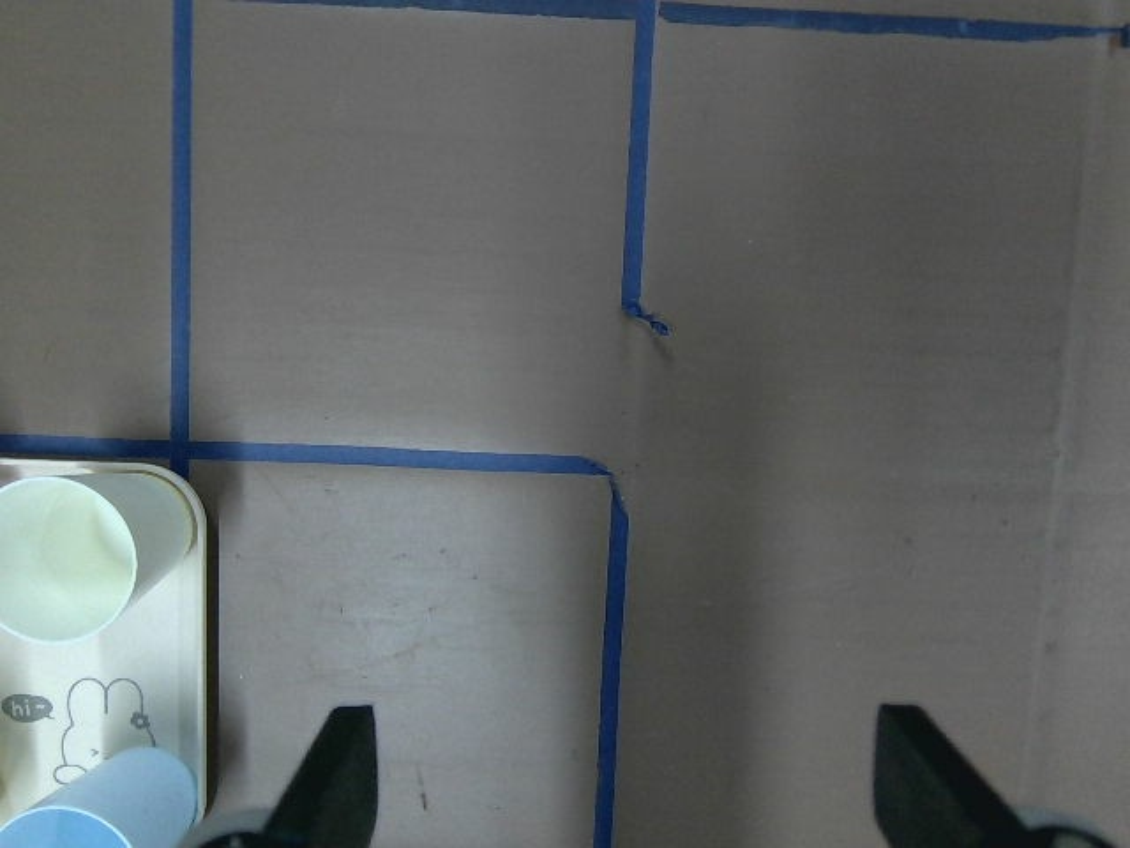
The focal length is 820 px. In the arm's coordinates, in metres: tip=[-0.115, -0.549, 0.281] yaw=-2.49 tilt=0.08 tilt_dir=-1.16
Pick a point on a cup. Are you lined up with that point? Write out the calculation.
Cup: pixel (89, 539)
Spot straight below the gripper: (587, 512)
Error right in the image ≈ -0.274 m
Error up in the image ≈ -0.008 m
Image right, in the arm's axes = (cos(yaw), sin(yaw)) = (cos(-2.49), sin(-2.49)) = (-0.795, -0.606)
Image up, in the arm's axes = (-sin(yaw), cos(yaw)) = (0.606, -0.795)
Move = error right × image right + error up × image up = -0.274 × (-0.795, -0.606) + (-0.008) × (0.606, -0.795) = (0.213, 0.172) m
Target = tip + move = (-0.115, -0.549) + (0.213, 0.172) = (0.098, -0.377) m
Distance to move = √(0.213² + 0.172²) = 0.274 m
Lined up (within 0.02 m)? 0.274 ≥ 0.02, so no
